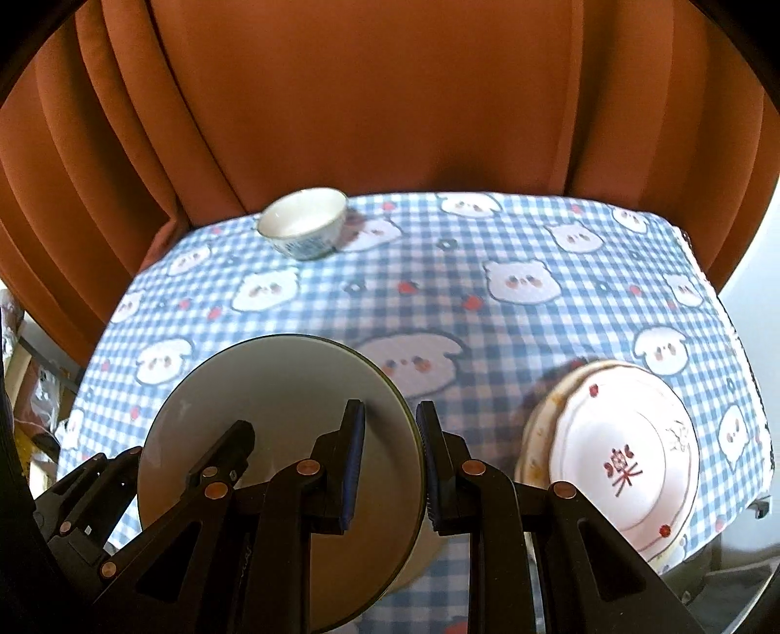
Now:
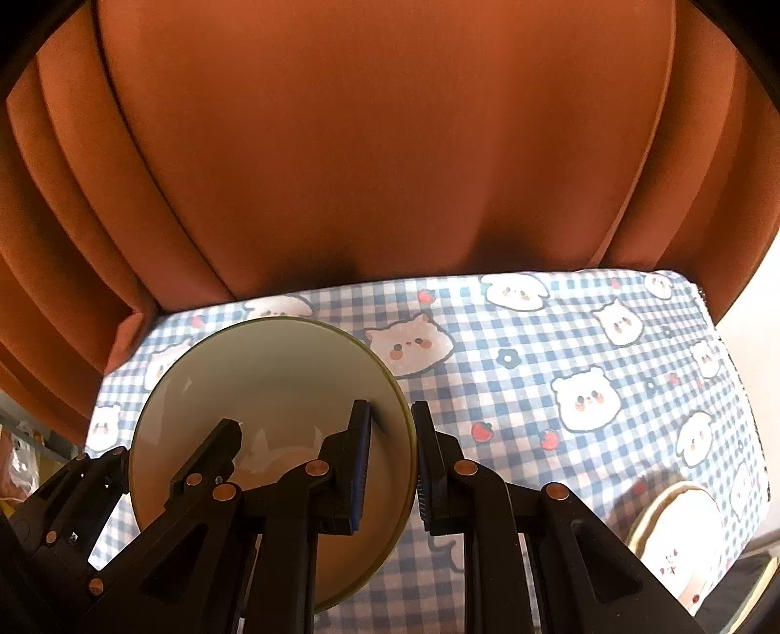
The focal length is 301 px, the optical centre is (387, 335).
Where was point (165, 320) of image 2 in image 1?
[192, 232]
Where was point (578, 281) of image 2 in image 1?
[534, 201]
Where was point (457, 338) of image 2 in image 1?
[406, 230]
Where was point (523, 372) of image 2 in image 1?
[458, 254]
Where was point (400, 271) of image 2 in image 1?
[372, 190]
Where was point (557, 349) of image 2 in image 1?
[497, 243]
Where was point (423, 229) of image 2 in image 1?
[385, 153]
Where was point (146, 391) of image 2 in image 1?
[169, 276]
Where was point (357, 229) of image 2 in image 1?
[335, 154]
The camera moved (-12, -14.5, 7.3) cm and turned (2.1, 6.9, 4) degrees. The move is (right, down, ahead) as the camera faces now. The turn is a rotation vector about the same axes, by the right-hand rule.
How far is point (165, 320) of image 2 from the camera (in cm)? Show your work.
Match in image 1: (192, 232)
Lens distortion: too large to triangulate
Depth: about 39.8 cm
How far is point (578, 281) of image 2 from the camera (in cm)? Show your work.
Match in image 1: (534, 201)
Lens distortion: too large to triangulate
Depth: about 40.3 cm
